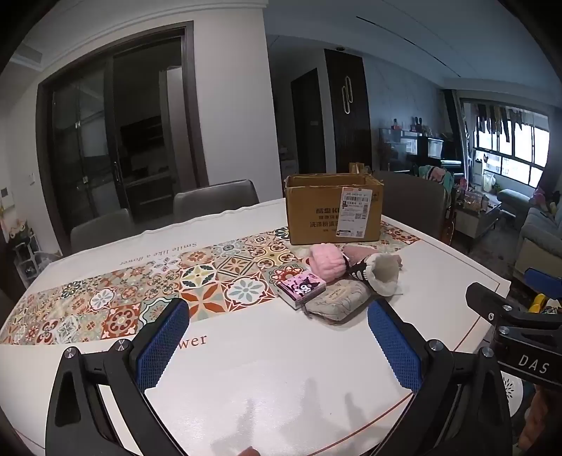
What's the camera depth reading for the white desk at x=267, y=379?
A. 431 millimetres
B. 1489 millimetres
C. 232 millimetres
D. 801 millimetres
Answer: C
Please report the distance between the lens and point x=205, y=356.
A. 87 millimetres
B. 469 millimetres
C. 153 millimetres
D. 267 millimetres
Answer: D
Kindly provide the distance between the white desk at x=267, y=379 and point x=366, y=340.
A. 49 millimetres
B. 258 millimetres
C. 148 millimetres
D. 85 millimetres
Answer: C
If you measured from the camera, would point x=403, y=206 or point x=370, y=257 be closer?
A. point x=370, y=257
B. point x=403, y=206
Answer: A
I need to know which is nearer the camera, point x=366, y=340 or point x=378, y=165.
A. point x=378, y=165
B. point x=366, y=340
Answer: B
Is point x=457, y=312 set back farther from the camera than point x=232, y=132?
A. No
B. Yes
Answer: A
How far are point x=232, y=132 and point x=378, y=165 from each other?
A. 10672 millimetres
B. 5063 millimetres
C. 2402 millimetres
Answer: C
